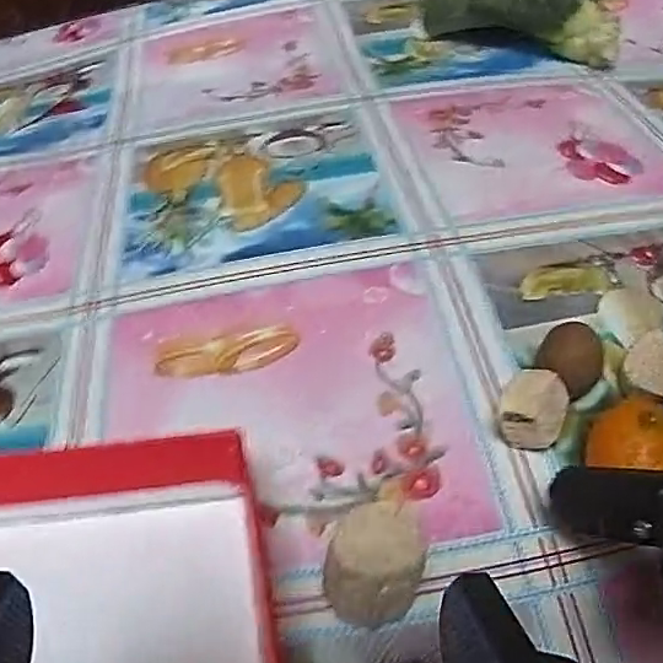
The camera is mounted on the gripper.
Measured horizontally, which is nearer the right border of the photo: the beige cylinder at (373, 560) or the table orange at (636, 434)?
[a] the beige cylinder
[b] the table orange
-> b
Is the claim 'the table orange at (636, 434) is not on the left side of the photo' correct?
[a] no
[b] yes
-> b
